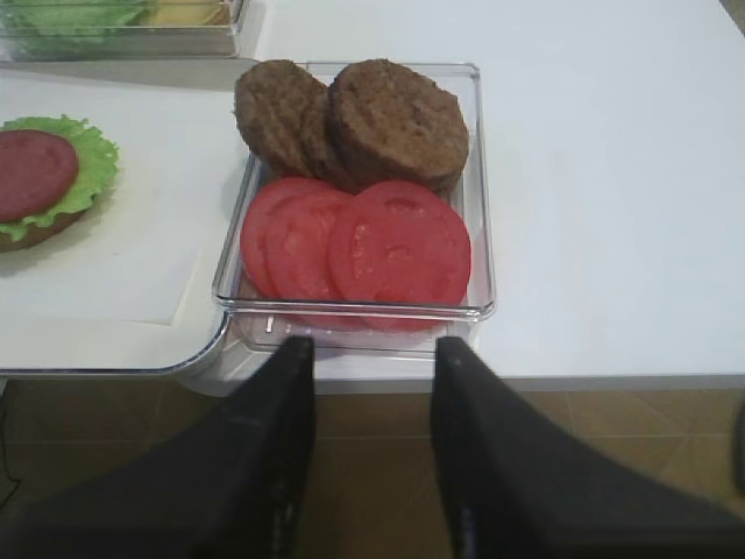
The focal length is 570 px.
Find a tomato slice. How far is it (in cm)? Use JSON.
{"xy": [399, 243], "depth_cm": 30.2}
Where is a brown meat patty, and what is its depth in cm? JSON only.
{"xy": [397, 127], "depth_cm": 32.7}
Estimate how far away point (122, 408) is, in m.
1.14
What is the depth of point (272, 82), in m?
0.34
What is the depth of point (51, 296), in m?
0.32
